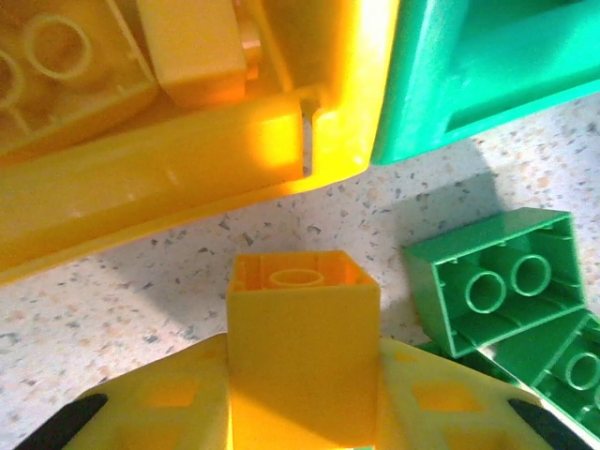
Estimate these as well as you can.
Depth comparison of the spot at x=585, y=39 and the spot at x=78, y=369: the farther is the spot at x=78, y=369.
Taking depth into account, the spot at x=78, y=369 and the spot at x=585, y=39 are sixteen centimetres apart.
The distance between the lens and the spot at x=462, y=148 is thirteen centimetres.
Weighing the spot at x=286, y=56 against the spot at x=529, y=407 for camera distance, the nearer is the spot at x=529, y=407.
